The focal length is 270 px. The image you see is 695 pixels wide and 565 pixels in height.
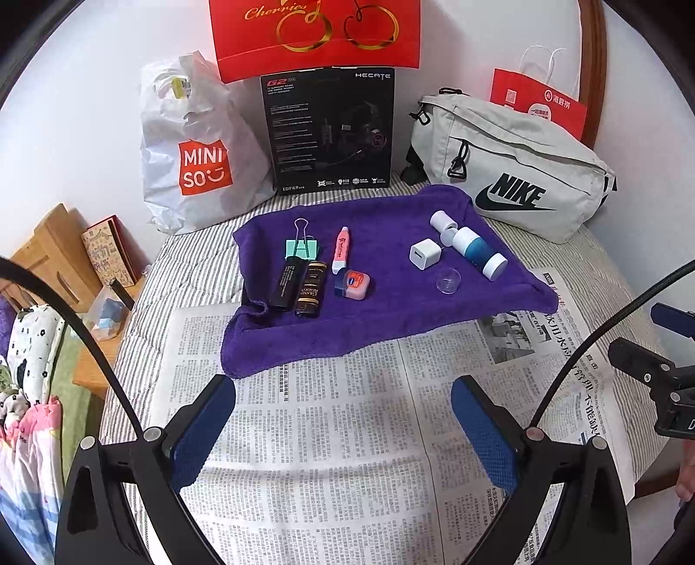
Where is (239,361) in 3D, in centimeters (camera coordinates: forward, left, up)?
(24.3, 10.3, -5.8)

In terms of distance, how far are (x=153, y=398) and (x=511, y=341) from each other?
0.408 meters

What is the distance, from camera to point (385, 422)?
0.708 ft

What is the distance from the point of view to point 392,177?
0.506 metres

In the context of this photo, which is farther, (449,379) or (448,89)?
(448,89)

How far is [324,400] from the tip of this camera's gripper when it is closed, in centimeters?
11.9

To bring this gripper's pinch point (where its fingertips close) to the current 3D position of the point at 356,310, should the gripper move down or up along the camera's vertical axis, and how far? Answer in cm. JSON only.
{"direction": "up", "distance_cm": 2.5}

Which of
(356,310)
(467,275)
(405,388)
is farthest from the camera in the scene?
(467,275)

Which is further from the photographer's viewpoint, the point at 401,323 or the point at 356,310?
the point at 356,310

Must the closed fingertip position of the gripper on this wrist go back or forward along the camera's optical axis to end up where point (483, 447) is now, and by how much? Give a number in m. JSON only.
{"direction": "back", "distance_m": 0.055}

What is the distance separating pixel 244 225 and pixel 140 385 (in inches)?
10.13

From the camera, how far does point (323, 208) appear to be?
14.60 inches

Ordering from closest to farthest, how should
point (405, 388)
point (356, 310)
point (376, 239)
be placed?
point (405, 388), point (356, 310), point (376, 239)

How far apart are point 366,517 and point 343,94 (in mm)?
522

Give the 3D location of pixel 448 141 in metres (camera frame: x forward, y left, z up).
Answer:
(0.349, -0.168, 0.259)

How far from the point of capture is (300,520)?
158 millimetres

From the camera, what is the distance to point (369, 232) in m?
0.375

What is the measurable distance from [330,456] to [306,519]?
2.39 inches

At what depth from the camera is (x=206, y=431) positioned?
0.256 feet

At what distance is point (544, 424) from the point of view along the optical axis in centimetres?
18.9

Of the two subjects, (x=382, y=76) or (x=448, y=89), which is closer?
(x=382, y=76)

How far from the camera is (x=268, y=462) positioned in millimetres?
195

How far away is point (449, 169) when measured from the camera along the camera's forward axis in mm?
362

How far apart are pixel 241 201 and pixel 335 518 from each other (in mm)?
455

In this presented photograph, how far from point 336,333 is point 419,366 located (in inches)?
3.49

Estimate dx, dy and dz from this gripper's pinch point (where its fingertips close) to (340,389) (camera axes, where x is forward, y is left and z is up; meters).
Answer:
(0.110, 0.003, -0.047)

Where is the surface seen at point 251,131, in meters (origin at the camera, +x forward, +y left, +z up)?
(0.343, 0.147, 0.270)
